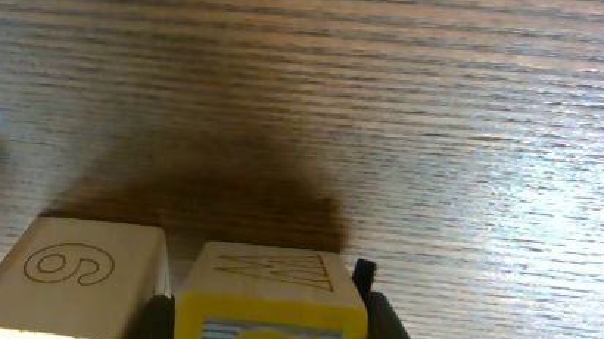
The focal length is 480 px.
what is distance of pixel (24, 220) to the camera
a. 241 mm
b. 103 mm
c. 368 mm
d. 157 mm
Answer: b.
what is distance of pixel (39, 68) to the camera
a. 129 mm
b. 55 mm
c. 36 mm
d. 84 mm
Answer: d.
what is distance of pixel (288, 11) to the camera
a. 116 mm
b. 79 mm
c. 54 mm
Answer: b.
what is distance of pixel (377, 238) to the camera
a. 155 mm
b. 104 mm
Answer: b.
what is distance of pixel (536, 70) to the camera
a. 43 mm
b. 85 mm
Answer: b.
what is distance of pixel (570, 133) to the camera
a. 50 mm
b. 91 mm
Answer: b.
